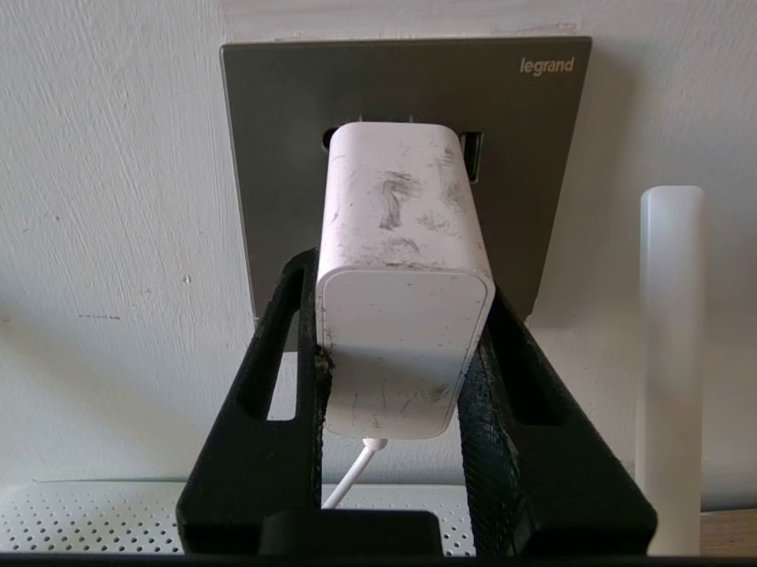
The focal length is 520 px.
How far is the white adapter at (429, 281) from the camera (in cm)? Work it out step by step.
Physical size ~ 3.0 cm
Edge pixels: (317, 277), (493, 284)
Size in the image = sqrt((493 - 317)**2 + (284 - 277)**2) = 176 px
Depth = focal length * physical size / size in the image = 520 * 3.0 / 176 = 8.9 cm
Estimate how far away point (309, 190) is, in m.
0.134
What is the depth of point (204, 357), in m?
0.171
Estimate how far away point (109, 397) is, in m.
0.178
